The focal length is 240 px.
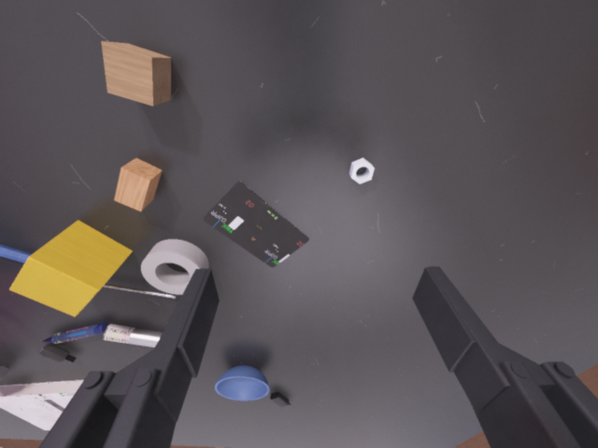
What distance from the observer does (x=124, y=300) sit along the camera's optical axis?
0.926 ft

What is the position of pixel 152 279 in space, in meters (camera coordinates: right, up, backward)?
(-0.142, -0.054, -0.237)

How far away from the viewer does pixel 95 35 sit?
0.147 m

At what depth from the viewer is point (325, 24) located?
0.477ft

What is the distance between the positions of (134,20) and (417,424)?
2.443 feet

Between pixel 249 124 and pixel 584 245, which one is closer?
pixel 249 124

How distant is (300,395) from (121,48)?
50.6 centimetres

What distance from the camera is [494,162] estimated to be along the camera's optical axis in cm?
19.5

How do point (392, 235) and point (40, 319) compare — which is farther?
point (40, 319)

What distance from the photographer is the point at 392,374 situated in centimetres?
39.2

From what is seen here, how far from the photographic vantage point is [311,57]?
0.506 feet

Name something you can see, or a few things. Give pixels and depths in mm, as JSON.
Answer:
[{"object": "battery", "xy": [132, 335], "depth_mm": 299}, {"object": "card", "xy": [255, 226], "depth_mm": 225}, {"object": "nut", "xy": [365, 175], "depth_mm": 195}, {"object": "bowl", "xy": [242, 385], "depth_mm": 387}, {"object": "block", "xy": [137, 184], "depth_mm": 180}, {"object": "cube", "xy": [70, 269], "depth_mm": 193}]

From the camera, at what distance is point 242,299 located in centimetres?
28.4

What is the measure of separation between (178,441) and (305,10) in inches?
31.32

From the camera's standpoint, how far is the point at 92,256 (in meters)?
0.210

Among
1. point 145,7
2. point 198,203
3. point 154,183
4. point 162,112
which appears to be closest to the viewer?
point 145,7

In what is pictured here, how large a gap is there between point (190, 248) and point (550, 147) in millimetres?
311

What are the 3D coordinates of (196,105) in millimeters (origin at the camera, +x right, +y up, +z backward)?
(-71, 82, -169)
